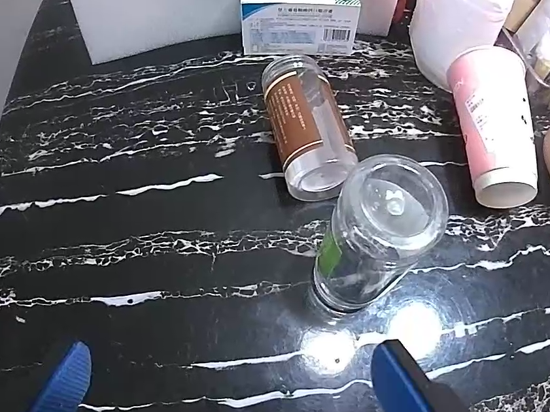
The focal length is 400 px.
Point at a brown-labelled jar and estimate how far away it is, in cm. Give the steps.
Position in the image: (308, 127)
Opposite edges: (274, 137), (342, 119)
Size in the image = √((342 − 274)² + (137 − 119)²) = 70 px
Real size ≈ 5.7 cm
Depth = focal length × real size / size in the image = 400 × 5.7 / 70 = 32.6 cm
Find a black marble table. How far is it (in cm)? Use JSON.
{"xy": [174, 395], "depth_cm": 28.3}
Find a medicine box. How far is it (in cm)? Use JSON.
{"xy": [298, 17], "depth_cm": 36.7}
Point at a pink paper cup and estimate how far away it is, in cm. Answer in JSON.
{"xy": [496, 127], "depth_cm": 28.8}
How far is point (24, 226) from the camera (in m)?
0.35
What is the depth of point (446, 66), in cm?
35.8
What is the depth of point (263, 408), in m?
0.28
